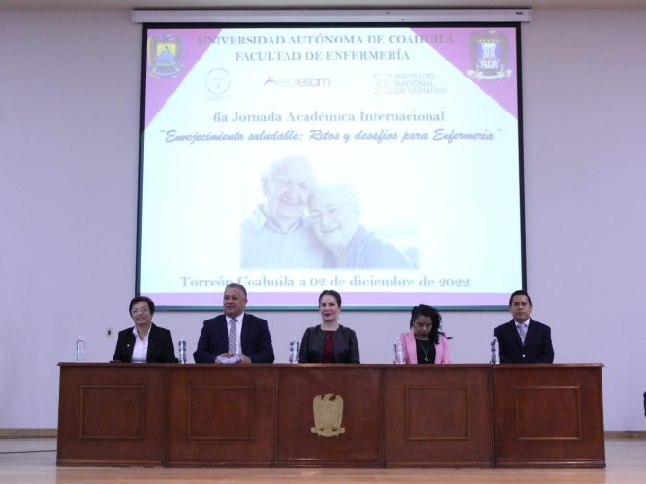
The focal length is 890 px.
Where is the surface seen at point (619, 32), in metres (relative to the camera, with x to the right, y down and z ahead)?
(2.65, -1.87, 7.96)

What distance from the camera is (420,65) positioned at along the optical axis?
7.88 m

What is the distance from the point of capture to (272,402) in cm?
524

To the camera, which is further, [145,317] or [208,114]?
[208,114]

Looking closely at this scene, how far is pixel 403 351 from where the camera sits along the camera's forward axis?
569 centimetres

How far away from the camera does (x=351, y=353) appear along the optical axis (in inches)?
221

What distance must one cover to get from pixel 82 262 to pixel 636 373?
4900 mm

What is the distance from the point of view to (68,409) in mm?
5300

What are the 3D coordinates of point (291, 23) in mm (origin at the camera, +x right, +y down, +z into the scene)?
(-277, -1943, 7923)

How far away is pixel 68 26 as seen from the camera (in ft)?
26.4

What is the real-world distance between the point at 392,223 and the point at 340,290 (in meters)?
0.74

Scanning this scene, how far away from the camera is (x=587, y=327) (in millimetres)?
7700

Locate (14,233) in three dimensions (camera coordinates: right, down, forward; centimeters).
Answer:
(-272, -7, 788)

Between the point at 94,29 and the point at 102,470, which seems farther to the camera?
the point at 94,29

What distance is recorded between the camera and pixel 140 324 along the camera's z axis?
5740 mm

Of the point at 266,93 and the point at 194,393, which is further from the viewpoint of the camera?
the point at 266,93

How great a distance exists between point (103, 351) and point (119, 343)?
2.11 m

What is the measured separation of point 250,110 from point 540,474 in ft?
13.9

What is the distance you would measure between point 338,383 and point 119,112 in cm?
384

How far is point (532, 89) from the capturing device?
25.9 ft

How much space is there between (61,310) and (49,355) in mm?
406
